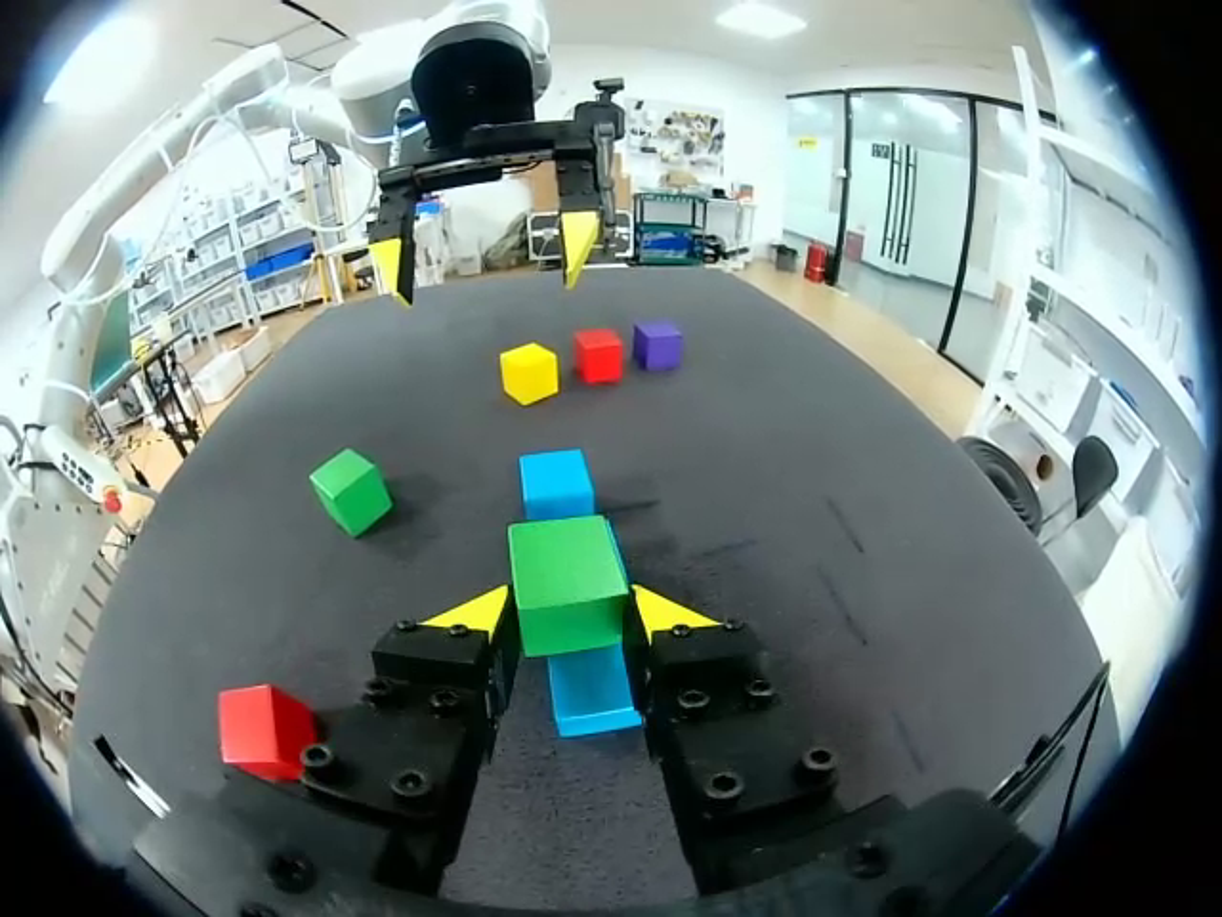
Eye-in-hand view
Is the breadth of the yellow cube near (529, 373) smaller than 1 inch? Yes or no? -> No.
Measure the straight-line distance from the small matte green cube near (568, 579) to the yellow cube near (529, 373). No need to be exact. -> Around 8 inches.
